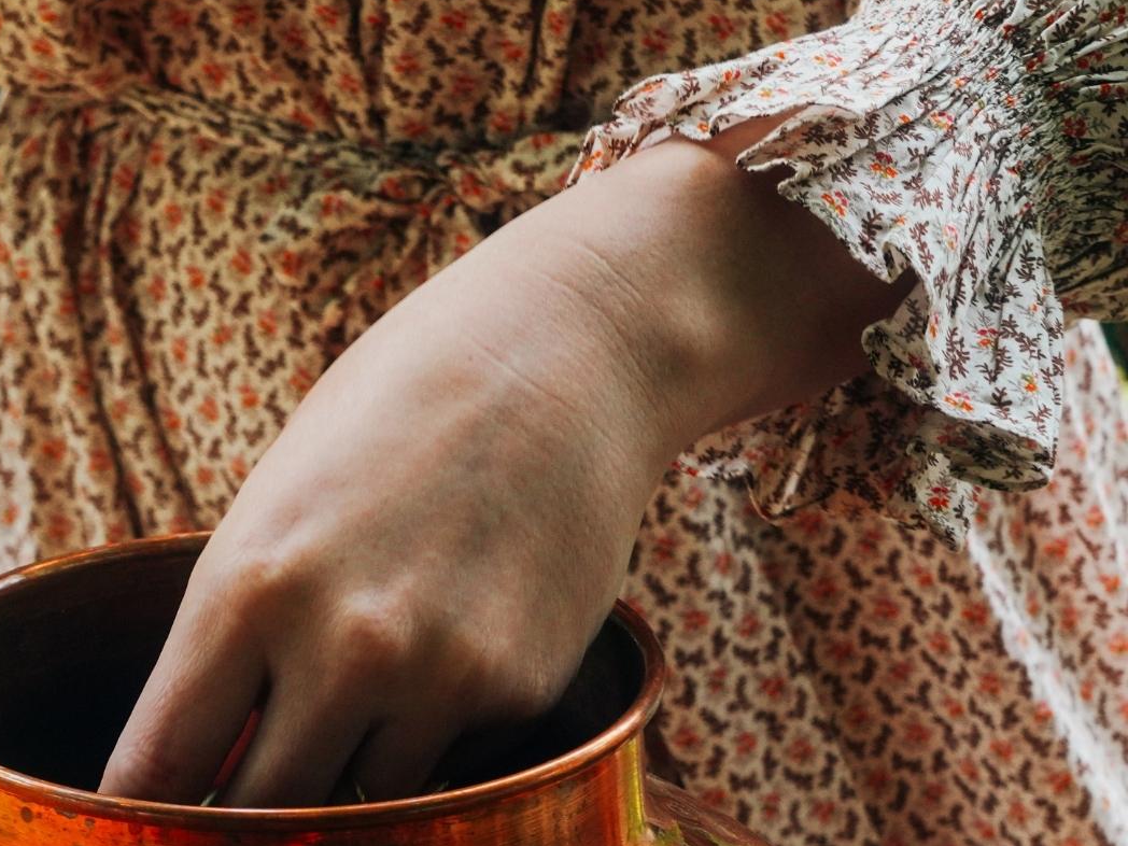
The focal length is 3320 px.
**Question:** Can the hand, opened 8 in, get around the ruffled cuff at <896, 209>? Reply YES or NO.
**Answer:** YES

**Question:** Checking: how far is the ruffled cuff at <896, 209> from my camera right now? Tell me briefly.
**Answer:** Approximately 31.1 in.

